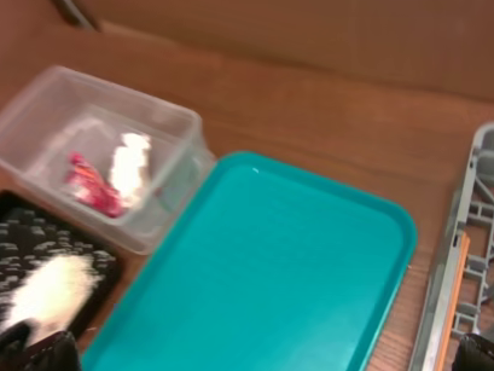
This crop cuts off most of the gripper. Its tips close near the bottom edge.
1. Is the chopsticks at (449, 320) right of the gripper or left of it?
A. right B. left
A. right
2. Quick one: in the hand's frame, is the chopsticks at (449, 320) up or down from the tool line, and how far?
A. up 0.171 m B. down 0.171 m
B. down 0.171 m
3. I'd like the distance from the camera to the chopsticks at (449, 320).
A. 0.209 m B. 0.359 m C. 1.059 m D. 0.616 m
B. 0.359 m
